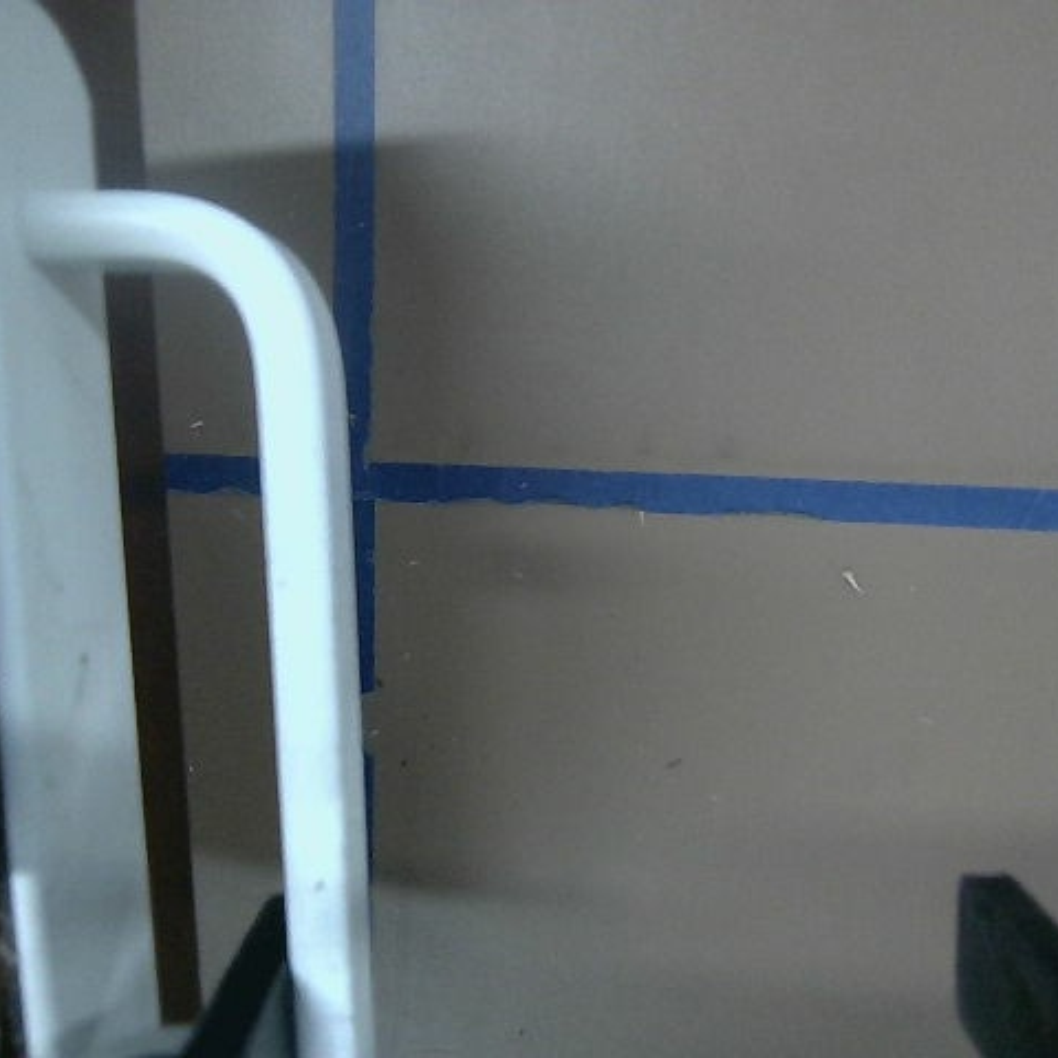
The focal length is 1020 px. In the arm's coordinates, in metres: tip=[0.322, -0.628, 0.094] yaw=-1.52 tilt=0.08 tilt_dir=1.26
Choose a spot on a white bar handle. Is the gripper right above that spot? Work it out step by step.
White bar handle: pixel (100, 230)
Where the gripper would land: (642, 736)
Error right in the picture ≈ -0.058 m
Error up in the picture ≈ 0.096 m
Picture right, in the arm's axes = (cos(yaw), sin(yaw)) = (cos(-1.52), sin(-1.52)) = (0.051, -0.999)
Picture up, in the arm's axes = (-sin(yaw), cos(yaw)) = (0.999, 0.051)
Move = error right × picture right + error up × picture up = -0.058 × (0.051, -0.999) + 0.096 × (0.999, 0.051) = (0.093, 0.063) m
Target = tip + move = (0.322, -0.628) + (0.093, 0.063) = (0.415, -0.565) m
Length of the move = √(0.093² + 0.063²) = 0.112 m
Lined up (within 0.02 m)? 0.112 ≥ 0.02, so no
